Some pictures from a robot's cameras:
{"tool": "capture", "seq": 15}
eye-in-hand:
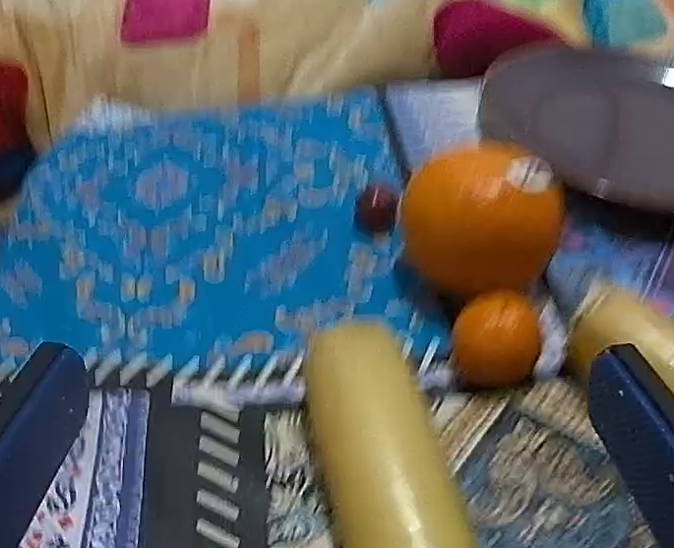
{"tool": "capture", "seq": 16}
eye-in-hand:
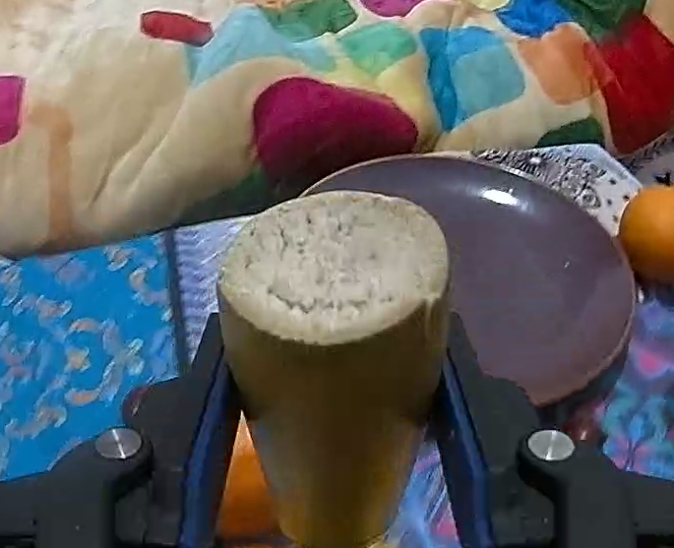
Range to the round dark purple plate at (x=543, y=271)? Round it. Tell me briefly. Roughly 13 inches.
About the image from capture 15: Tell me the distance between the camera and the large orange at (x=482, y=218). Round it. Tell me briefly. Its depth is about 8 inches.
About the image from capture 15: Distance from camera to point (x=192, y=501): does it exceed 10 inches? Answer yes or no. no
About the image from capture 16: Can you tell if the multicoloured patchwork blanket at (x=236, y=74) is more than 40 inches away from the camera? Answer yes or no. no
